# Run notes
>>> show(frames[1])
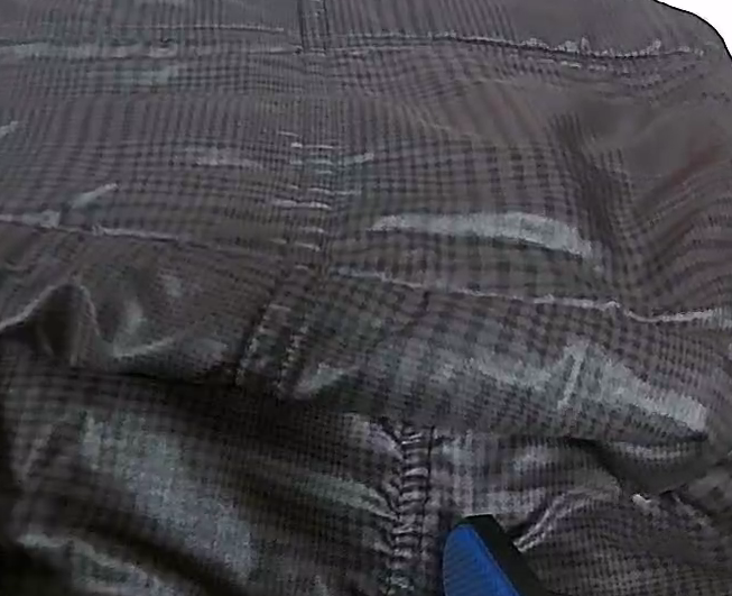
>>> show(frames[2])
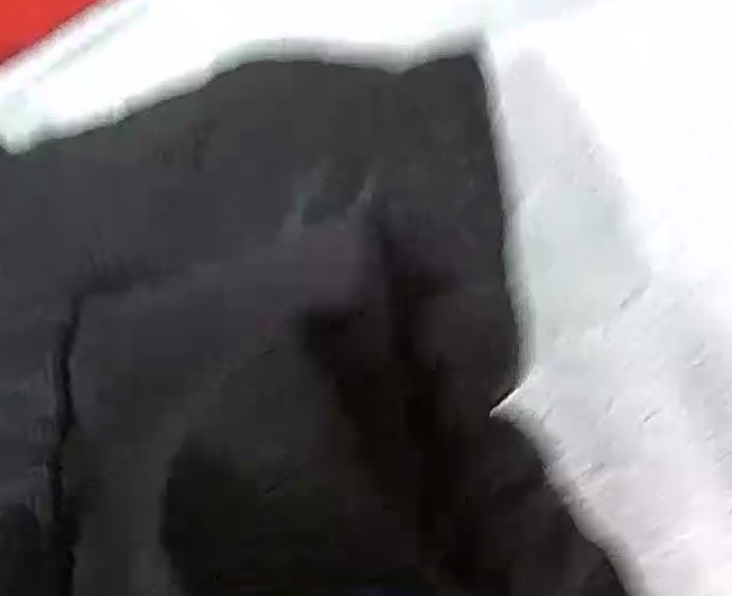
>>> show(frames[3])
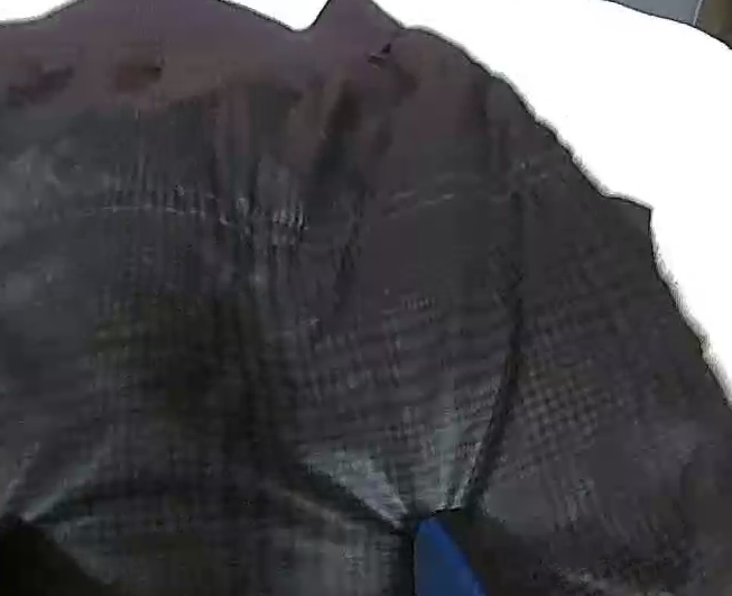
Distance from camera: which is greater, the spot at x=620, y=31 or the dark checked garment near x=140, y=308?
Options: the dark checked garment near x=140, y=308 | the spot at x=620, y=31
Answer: the spot at x=620, y=31
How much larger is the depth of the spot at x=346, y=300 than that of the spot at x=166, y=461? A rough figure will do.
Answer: 3 cm
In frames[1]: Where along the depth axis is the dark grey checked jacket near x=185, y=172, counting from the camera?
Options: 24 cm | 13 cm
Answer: 13 cm
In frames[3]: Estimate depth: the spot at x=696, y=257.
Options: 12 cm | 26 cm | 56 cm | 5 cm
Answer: 26 cm
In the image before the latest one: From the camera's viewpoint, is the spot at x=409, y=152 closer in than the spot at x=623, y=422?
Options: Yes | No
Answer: No
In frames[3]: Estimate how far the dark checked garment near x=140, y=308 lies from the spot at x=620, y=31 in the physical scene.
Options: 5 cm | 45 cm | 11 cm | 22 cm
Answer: 45 cm
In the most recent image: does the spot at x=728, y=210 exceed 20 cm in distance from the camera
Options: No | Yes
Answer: Yes
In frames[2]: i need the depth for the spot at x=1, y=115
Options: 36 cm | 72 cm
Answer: 36 cm
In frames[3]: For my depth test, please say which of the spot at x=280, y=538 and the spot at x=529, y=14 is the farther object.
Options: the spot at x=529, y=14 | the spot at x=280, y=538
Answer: the spot at x=529, y=14
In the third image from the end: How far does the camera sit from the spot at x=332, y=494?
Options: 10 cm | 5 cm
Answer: 10 cm
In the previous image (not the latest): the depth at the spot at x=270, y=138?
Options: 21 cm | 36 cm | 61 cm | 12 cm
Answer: 21 cm
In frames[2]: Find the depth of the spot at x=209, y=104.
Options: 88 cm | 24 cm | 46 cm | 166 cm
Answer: 24 cm
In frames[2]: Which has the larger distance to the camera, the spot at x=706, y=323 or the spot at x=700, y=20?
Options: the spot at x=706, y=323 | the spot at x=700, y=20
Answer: the spot at x=700, y=20
